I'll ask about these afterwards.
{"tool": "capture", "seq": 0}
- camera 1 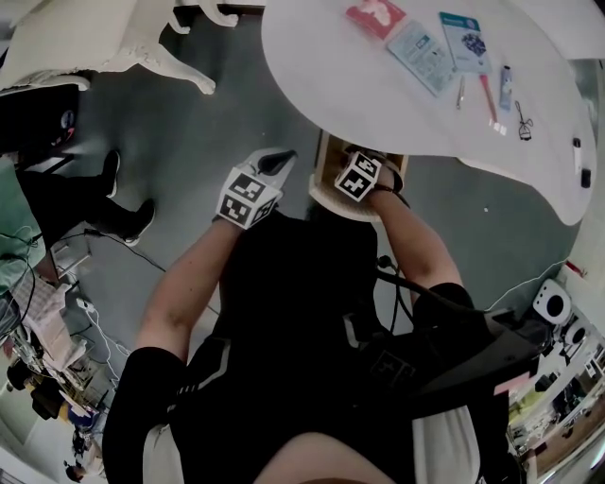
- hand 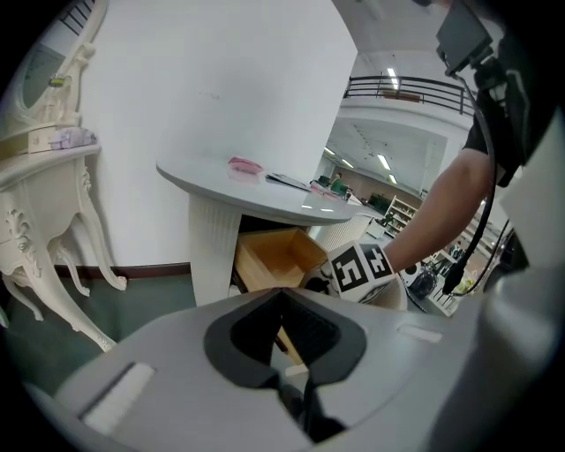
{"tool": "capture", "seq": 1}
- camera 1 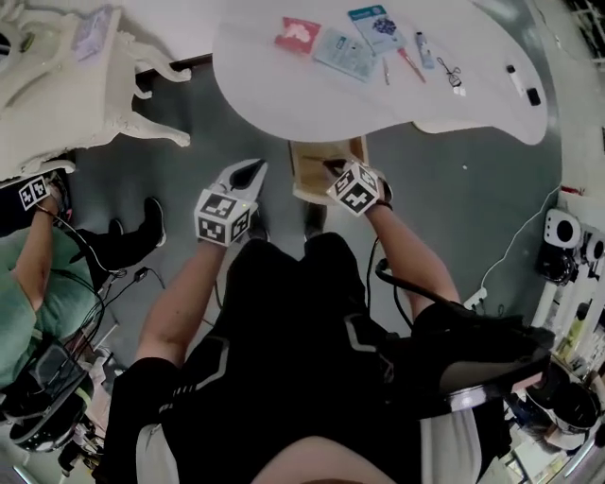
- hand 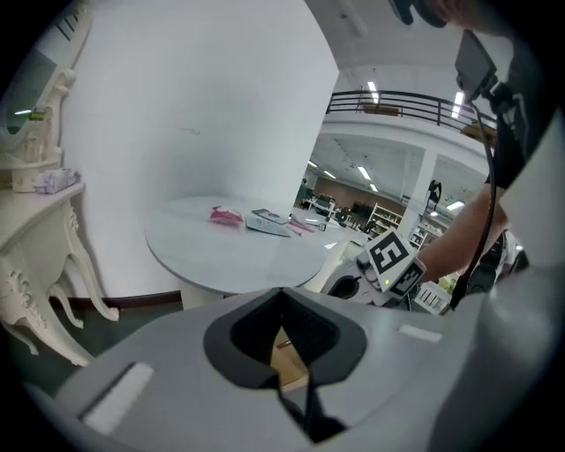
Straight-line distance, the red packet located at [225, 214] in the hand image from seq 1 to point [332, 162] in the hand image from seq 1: 520.0 cm.
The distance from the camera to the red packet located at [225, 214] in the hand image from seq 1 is 35.4 cm.
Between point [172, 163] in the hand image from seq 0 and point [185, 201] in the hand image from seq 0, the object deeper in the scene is point [185, 201] in the hand image from seq 0.
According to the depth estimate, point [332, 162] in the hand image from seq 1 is 452.2 cm from the camera.
